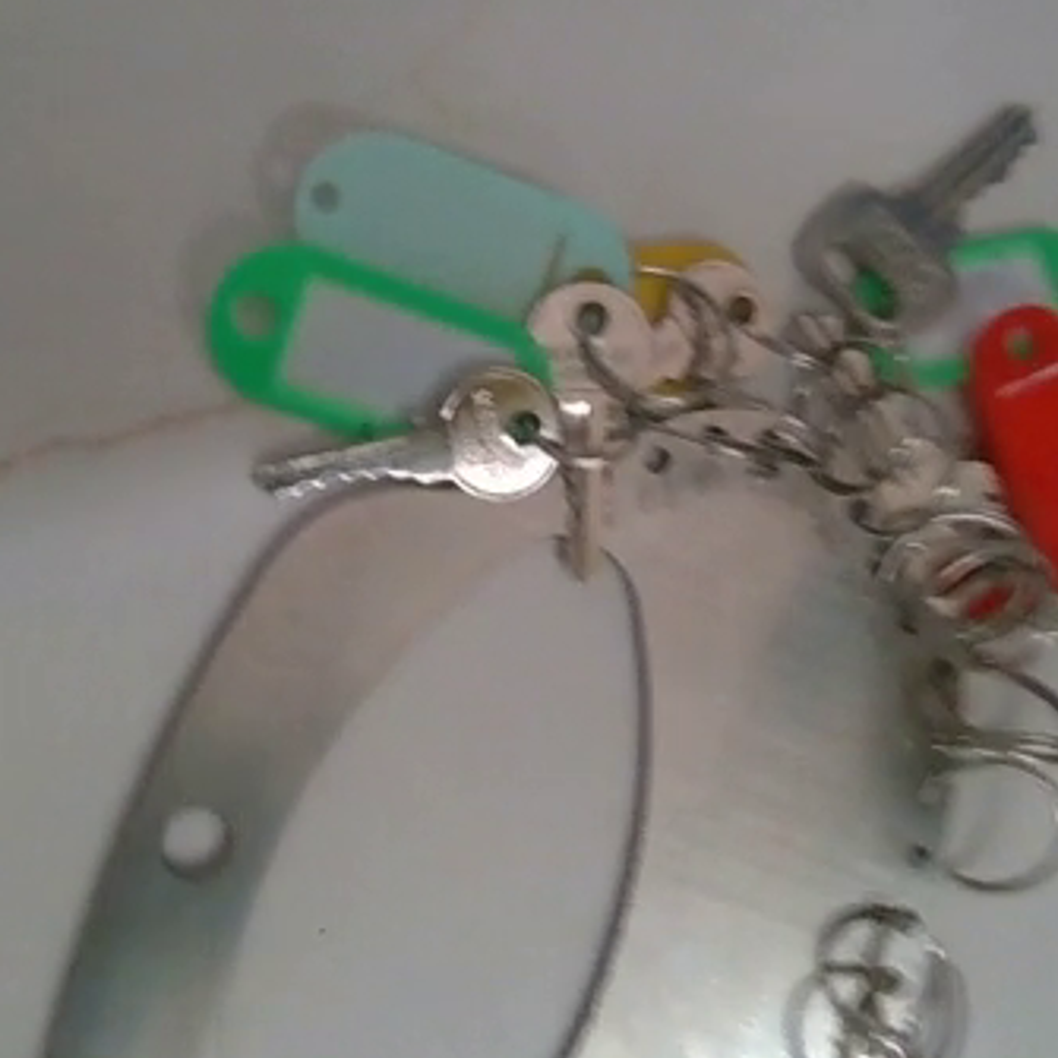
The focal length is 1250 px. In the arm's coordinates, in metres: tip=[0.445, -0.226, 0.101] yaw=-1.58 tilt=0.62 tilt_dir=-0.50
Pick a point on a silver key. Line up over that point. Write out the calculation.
Silver key: at (494, 437)
Where the gripper would land: (326, 810)
Error right in the image: about 0.023 m
Error up in the image: about 0.051 m
Image right, in the arm's axes = (cos(yaw), sin(yaw)) = (cos(-1.58), sin(-1.58)) = (-0.009, -1.000)
Image up, in the arm's axes = (-sin(yaw), cos(yaw)) = (1.000, -0.009)
Move = error right * image right + error up * image up = 0.023 * (-0.009, -1.000) + 0.051 * (1.000, -0.009) = (0.051, -0.023) m
Goal = tip + move = (0.445, -0.226) + (0.051, -0.023) = (0.496, -0.249) m
Length of the move = sqrt(0.051^2 + (-0.023)^2) = 0.056 m
Lined up before moving (within 0.02 m)? 0.056 >= 0.02, so no
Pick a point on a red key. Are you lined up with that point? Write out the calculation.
Red key: at (1046, 405)
Where the gripper would land: (326, 810)
Error right in the image: about 0.111 m
Error up in the image: about 0.057 m
Image right, in the arm's axes = (cos(yaw), sin(yaw)) = (cos(-1.58), sin(-1.58)) = (-0.009, -1.000)
Image up, in the arm's axes = (-sin(yaw), cos(yaw)) = (1.000, -0.009)
Move = error right * image right + error up * image up = 0.111 * (-0.009, -1.000) + 0.057 * (1.000, -0.009) = (0.056, -0.112) m
Goal = tip + move = (0.445, -0.226) + (0.056, -0.112) = (0.501, -0.338) m
Length of the move = sqrt(0.056^2 + (-0.112)^2) = 0.125 m
Lined up (within 0.02 m)? 0.125 >= 0.02, so no
